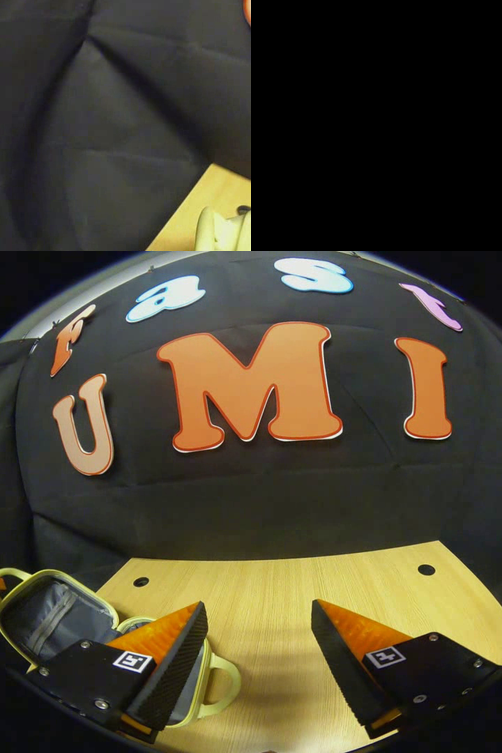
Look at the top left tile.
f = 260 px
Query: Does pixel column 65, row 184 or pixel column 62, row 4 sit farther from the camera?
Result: pixel column 65, row 184
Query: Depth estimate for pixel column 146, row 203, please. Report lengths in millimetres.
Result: 751 millimeters
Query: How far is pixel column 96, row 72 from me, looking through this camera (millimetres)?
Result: 652 millimeters
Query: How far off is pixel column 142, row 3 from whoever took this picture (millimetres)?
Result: 523 millimeters
